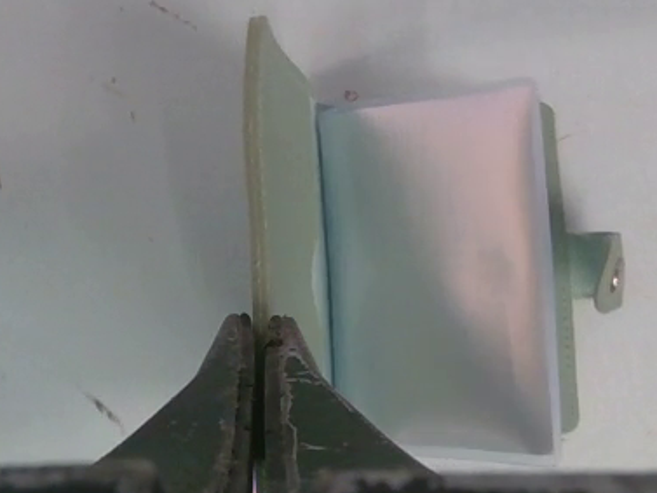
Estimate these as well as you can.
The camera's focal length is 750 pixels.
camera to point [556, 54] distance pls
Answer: 25.2 cm
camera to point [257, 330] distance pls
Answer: 13.6 cm
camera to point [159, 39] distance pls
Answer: 21.2 cm
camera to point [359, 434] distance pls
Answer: 8.9 cm
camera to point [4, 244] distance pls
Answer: 19.4 cm
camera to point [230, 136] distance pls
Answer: 21.7 cm
